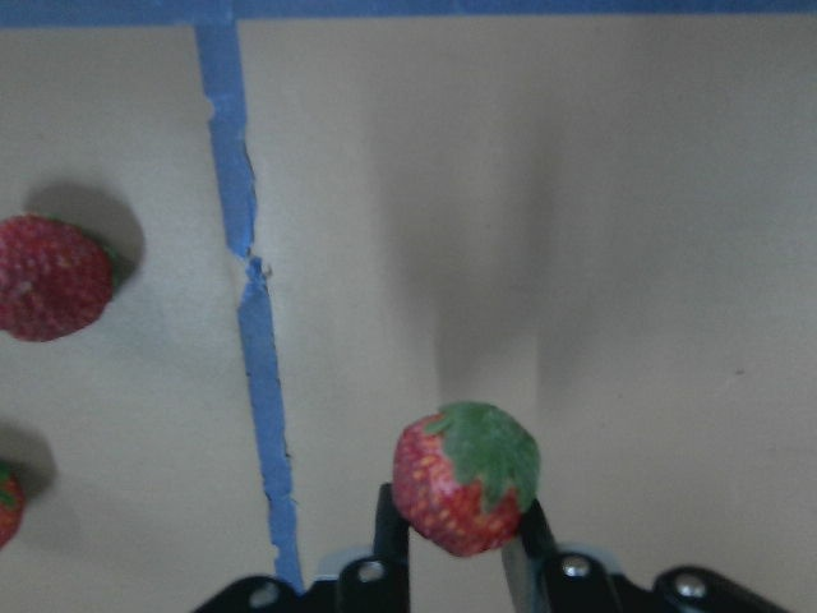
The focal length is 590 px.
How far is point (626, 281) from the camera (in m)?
0.173
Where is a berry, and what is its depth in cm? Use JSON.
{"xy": [466, 460], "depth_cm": 12.9}
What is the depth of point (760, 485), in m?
0.210
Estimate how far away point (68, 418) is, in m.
0.182
